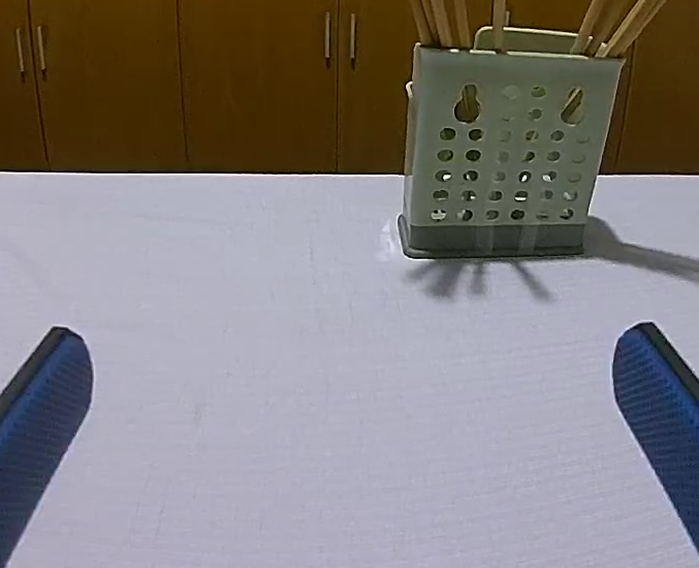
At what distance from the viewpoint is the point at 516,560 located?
0.793 ft

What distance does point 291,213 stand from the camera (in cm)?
48.9

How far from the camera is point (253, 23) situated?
1.41m

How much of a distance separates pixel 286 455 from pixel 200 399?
2.30 inches

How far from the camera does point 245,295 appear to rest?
1.301 feet

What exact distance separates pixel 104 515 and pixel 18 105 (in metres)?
1.53

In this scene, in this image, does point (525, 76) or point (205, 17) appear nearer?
point (525, 76)

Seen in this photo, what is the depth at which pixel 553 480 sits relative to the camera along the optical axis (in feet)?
0.91

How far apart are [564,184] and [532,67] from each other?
0.300 ft

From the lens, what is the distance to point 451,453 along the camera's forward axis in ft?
0.96

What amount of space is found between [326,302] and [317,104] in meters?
1.24

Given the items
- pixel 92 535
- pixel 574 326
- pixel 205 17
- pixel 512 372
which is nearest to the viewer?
pixel 92 535

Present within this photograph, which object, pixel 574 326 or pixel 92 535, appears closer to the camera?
pixel 92 535

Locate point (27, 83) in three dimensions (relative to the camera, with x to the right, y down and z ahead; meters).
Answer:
(-0.837, -0.483, 1.424)

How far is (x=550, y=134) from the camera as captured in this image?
0.39m

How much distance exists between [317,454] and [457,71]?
233 millimetres

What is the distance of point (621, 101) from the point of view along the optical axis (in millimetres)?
1622

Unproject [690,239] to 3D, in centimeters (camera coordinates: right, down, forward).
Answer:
(27.6, -2.6, 46.2)

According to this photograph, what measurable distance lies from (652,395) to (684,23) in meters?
1.82

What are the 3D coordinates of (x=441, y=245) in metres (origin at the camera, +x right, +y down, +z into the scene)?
(0.064, -0.026, 0.438)

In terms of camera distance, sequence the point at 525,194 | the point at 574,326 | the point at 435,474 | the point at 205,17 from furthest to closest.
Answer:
the point at 205,17
the point at 525,194
the point at 574,326
the point at 435,474

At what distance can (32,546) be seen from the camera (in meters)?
0.23
